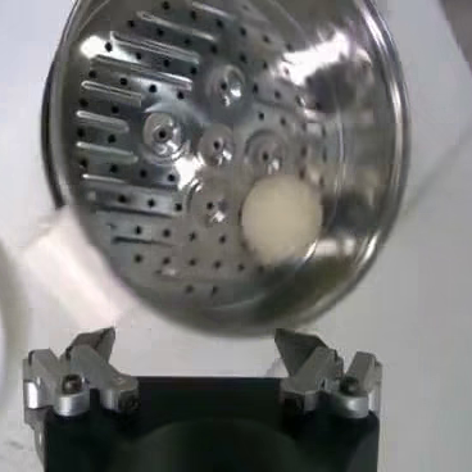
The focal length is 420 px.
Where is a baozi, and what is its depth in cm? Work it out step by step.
Position in the image: (282, 216)
Opposite edges: (270, 176), (294, 260)
Size in pixels = √((294 - 270)² + (260 - 176)²) = 87 px
True size ≈ 8.0 cm
Distance = focal length × true size / size in pixels = 420 × 8.0 / 87 = 38.6 cm
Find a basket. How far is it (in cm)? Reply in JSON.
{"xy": [148, 76], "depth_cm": 34.7}
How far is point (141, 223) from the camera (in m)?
0.35
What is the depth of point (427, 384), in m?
0.62
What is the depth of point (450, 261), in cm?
59.6
